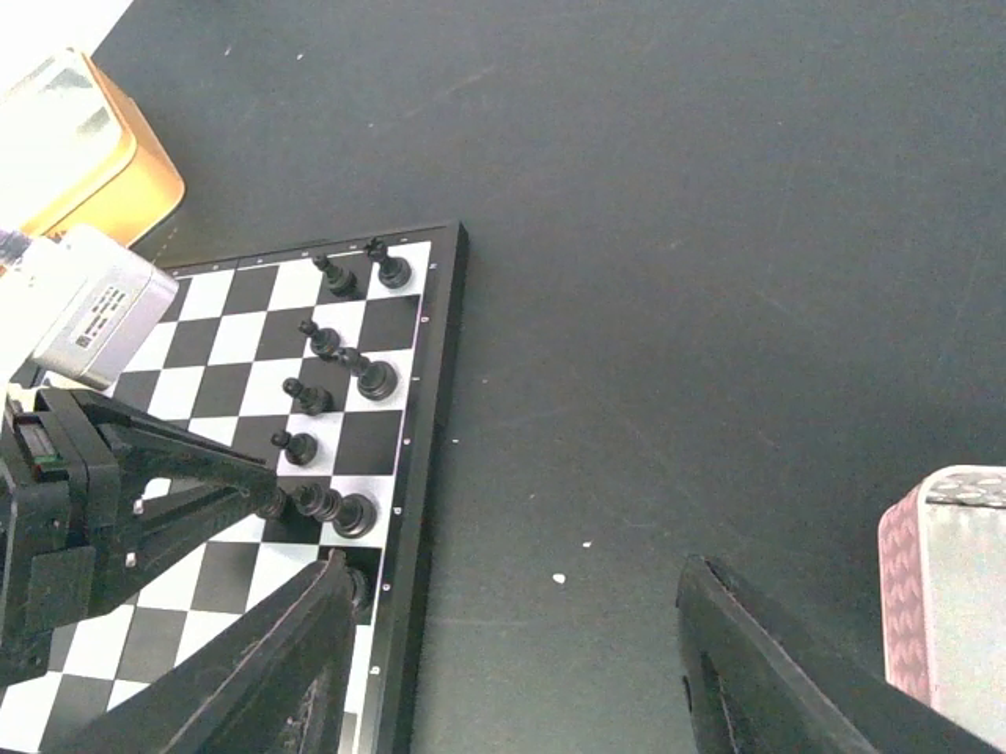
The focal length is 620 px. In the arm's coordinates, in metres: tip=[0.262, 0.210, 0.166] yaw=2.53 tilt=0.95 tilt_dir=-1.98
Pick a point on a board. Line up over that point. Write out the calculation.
Board: at (211, 368)
Spot straight below the gripper: (630, 648)
Error right in the picture ≈ -0.212 m
Error up in the picture ≈ 0.142 m
Picture right, in the arm's axes = (cos(yaw), sin(yaw)) = (cos(2.53), sin(2.53)) = (-0.819, 0.574)
Picture up, in the arm's axes = (-sin(yaw), cos(yaw)) = (-0.574, -0.819)
Move = error right * picture right + error up * picture up = -0.212 * (-0.819, 0.574) + 0.142 * (-0.574, -0.819) = (0.092, -0.238) m
Goal = tip + move = (0.262, 0.210) + (0.092, -0.238) = (0.354, -0.028) m
Length of the move = sqrt(0.092^2 + (-0.238)^2) = 0.255 m
Lined up before moving (within 0.02 m)? 0.255 >= 0.02, so no
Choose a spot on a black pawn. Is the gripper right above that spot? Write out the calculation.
Black pawn: at (396, 274)
Spot straight below the gripper: (630, 648)
Error right in the picture ≈ -0.098 m
Error up in the picture ≈ 0.175 m
Picture right, in the arm's axes = (cos(yaw), sin(yaw)) = (cos(2.53), sin(2.53)) = (-0.819, 0.574)
Picture up, in the arm's axes = (-sin(yaw), cos(yaw)) = (-0.574, -0.819)
Move = error right * picture right + error up * picture up = -0.098 * (-0.819, 0.574) + 0.175 * (-0.574, -0.819) = (-0.020, -0.200) m
Goal = tip + move = (0.262, 0.210) + (-0.020, -0.200) = (0.242, 0.010) m
Length of the move = sqrt((-0.020)^2 + (-0.200)^2) = 0.201 m
Lined up (within 0.02 m)? 0.201 >= 0.02, so no
